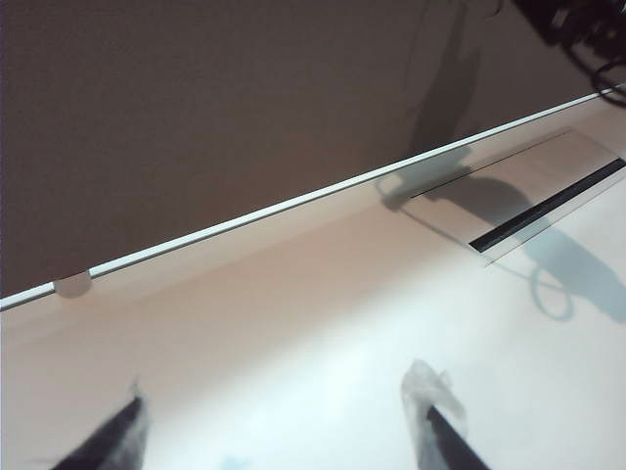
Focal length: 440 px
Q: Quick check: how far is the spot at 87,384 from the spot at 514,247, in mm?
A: 385
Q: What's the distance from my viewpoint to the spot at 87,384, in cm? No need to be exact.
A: 27
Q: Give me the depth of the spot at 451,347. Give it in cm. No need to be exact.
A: 34
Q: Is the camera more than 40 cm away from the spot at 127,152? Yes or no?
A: No.
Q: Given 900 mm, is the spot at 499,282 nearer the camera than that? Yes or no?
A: Yes.
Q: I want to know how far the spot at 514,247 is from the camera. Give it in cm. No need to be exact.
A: 44
